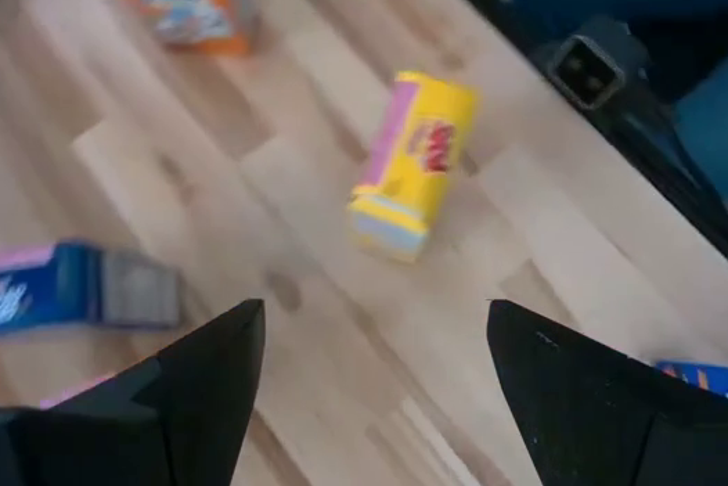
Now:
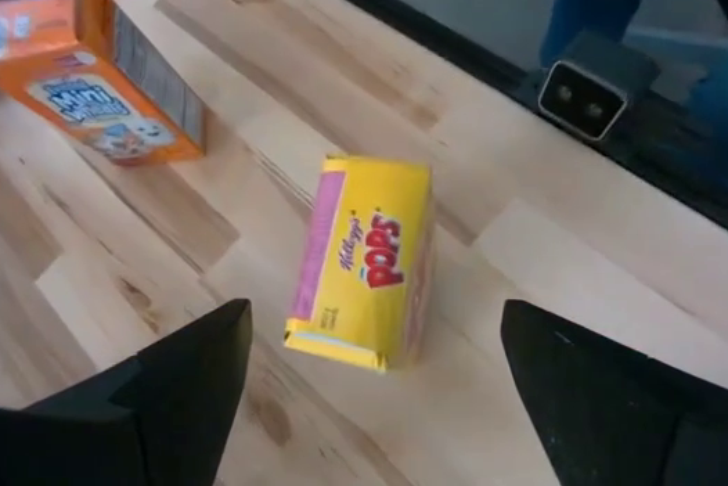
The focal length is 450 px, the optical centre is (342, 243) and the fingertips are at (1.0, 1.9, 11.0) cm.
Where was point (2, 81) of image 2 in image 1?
out of view
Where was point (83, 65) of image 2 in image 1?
out of view
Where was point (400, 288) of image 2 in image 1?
[447, 176]
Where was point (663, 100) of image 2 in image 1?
[649, 85]
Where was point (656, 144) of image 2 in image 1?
[633, 122]
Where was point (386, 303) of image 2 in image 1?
[435, 184]
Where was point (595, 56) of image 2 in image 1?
[605, 37]
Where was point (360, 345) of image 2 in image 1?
[411, 211]
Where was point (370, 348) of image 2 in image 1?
[417, 214]
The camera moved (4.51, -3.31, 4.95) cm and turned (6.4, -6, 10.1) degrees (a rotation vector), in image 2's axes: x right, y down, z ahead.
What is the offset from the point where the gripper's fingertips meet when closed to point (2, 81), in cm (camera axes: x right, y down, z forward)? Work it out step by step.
Same point in image 1: out of view, so can't triangulate
Depth ≈ 24.3 cm
Right of the camera ≈ -18.6 cm
Down from the camera ≈ -8.9 cm
From the fingertips = (right, down, depth) − fingertips = (-18.6, -8.9, 24.3) − (1.0, 1.9, 11.0) = (-19.6, -10.8, 13.3) cm
Between the fingers? no
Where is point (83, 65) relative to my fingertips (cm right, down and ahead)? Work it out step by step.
Same point in image 1: out of view, so can't triangulate
Depth ≈ 23.4 cm
Right of the camera ≈ -13.6 cm
Down from the camera ≈ -9.4 cm
From the fingertips = (right, down, depth) − fingertips = (-13.6, -9.4, 23.4) − (1.0, 1.9, 11.0) = (-14.6, -11.3, 12.4) cm
Between the fingers? no
